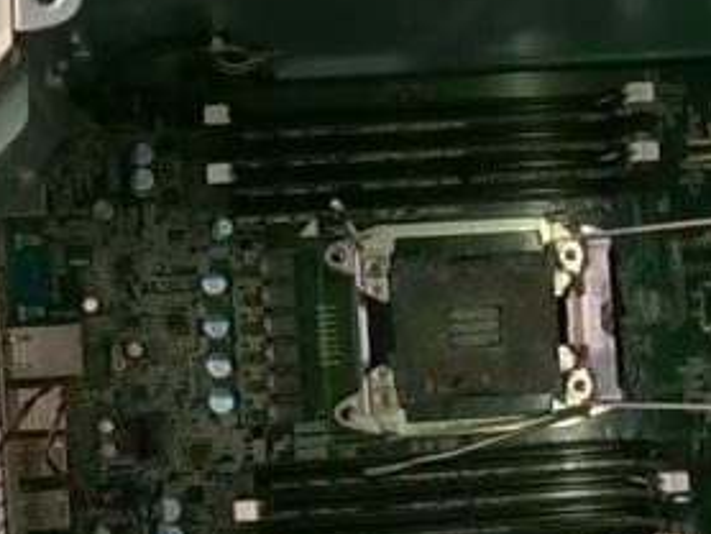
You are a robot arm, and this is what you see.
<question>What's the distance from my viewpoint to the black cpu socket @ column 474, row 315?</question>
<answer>15 inches</answer>
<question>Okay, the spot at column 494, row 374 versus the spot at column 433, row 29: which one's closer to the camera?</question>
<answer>the spot at column 433, row 29</answer>
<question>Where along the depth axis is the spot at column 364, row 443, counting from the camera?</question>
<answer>14 inches</answer>
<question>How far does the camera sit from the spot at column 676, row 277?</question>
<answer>15 inches</answer>
